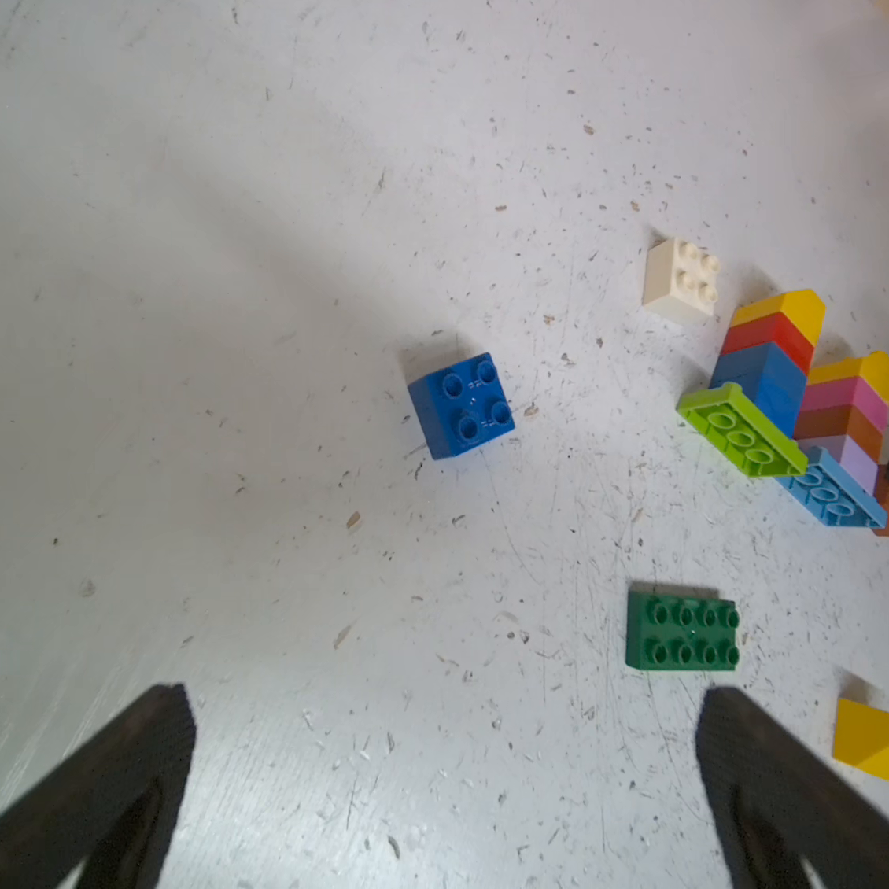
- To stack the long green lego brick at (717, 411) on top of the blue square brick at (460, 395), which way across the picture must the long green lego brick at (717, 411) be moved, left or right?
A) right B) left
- B) left
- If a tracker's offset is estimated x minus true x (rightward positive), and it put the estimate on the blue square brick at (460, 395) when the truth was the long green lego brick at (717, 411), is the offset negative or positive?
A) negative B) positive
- A) negative
